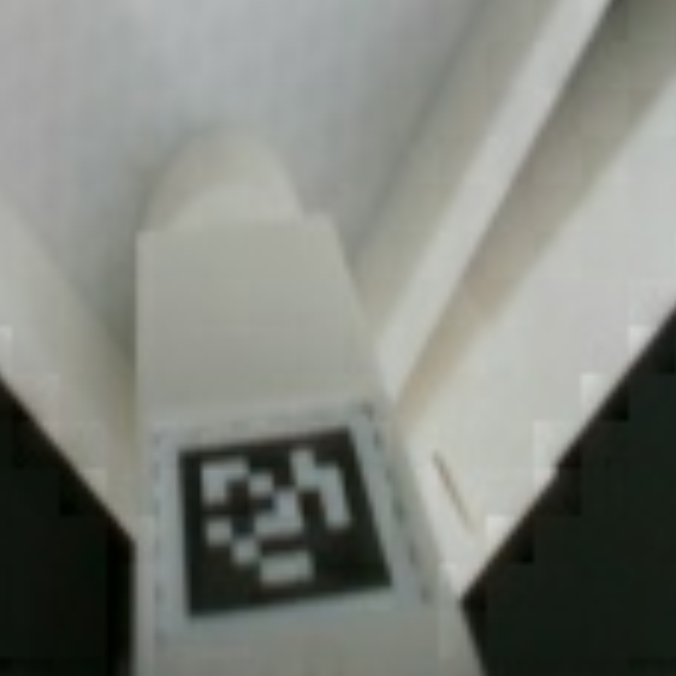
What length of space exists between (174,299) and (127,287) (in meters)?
0.070

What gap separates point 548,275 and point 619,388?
45 millimetres

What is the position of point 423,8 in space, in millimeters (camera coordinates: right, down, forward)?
(16, -35, 179)

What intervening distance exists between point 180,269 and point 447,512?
72 mm

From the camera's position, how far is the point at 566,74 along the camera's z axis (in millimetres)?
169

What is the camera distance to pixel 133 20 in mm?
169

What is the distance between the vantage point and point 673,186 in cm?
16.7

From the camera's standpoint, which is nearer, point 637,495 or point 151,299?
point 151,299

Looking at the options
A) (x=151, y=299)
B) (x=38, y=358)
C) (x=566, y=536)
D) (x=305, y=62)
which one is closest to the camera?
(x=151, y=299)

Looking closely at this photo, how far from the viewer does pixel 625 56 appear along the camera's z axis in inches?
6.77

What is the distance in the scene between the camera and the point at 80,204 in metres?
0.173

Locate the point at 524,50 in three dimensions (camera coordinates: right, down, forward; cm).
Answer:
(3.3, -2.9, 16.9)

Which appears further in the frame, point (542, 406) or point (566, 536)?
point (566, 536)

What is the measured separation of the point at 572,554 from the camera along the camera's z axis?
0.209 m

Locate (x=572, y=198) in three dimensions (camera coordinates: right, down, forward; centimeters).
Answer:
(4.0, -1.4, 16.6)

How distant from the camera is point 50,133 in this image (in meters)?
0.170

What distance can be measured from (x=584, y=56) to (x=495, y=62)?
17 millimetres

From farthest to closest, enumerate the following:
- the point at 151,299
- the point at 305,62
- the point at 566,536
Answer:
the point at 566,536 > the point at 305,62 > the point at 151,299

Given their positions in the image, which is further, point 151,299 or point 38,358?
point 38,358

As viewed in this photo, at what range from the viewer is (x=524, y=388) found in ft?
0.555

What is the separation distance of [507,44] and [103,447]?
8.3cm

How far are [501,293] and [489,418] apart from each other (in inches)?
0.50

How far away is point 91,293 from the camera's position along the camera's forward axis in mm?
177
